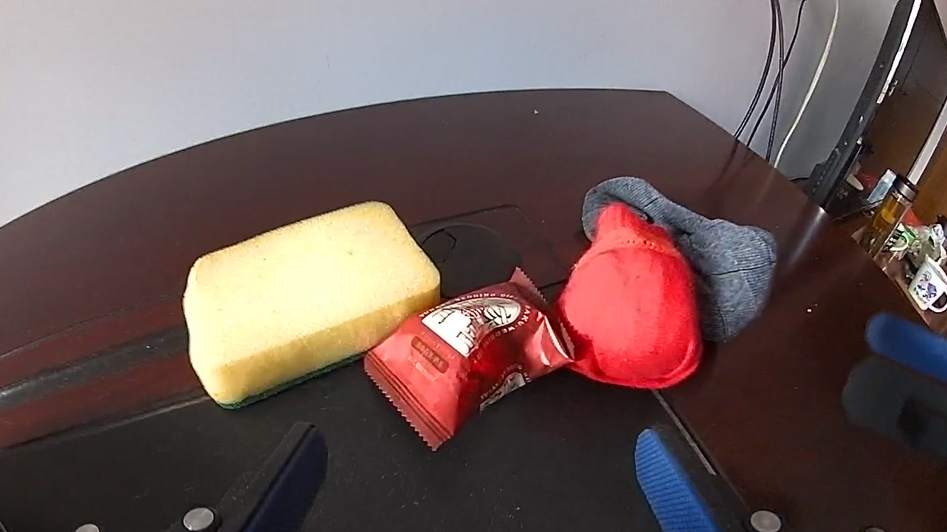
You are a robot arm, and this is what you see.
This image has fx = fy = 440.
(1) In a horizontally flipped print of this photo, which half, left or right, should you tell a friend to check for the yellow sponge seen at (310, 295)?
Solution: right
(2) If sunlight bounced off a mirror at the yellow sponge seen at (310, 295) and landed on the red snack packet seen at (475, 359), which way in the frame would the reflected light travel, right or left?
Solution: right
